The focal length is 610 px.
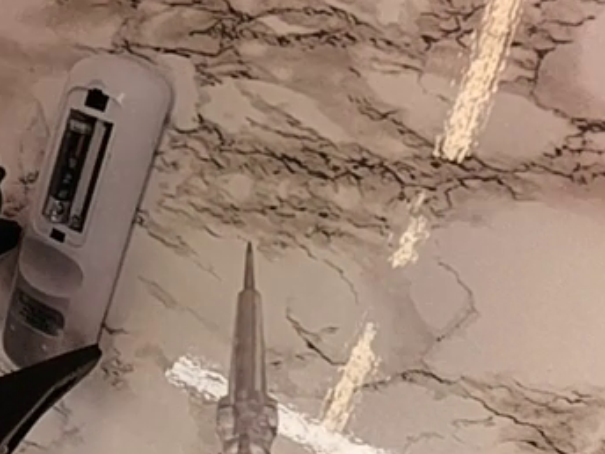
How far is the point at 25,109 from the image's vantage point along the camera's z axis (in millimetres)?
252

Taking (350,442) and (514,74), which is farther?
(350,442)

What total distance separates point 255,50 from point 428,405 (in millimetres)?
149

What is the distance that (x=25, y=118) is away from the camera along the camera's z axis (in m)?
0.252

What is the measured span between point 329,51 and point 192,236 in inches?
3.49

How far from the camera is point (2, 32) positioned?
253 millimetres

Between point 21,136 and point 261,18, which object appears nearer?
point 261,18

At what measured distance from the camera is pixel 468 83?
0.681 ft

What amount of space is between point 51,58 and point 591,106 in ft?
0.731

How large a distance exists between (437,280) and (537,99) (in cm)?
7.4

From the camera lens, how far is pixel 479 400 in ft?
0.699

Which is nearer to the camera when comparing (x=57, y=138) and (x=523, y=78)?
(x=523, y=78)

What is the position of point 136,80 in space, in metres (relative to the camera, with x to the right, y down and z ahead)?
(-0.065, -0.058, 0.230)

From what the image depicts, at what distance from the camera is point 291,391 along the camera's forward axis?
230 mm

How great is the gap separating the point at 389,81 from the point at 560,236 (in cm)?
8.2

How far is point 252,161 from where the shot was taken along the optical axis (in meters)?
0.228

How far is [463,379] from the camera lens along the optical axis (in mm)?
214

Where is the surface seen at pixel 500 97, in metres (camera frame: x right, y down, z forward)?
(0.071, -0.045, 0.205)

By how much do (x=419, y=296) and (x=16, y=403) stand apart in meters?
0.146

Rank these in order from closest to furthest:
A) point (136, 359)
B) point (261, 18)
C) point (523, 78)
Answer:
1. point (523, 78)
2. point (261, 18)
3. point (136, 359)

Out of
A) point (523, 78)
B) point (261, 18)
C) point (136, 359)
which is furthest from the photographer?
point (136, 359)

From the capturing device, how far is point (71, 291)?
0.233 meters

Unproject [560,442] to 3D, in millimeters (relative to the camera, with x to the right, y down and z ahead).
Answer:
(99, 80, 206)
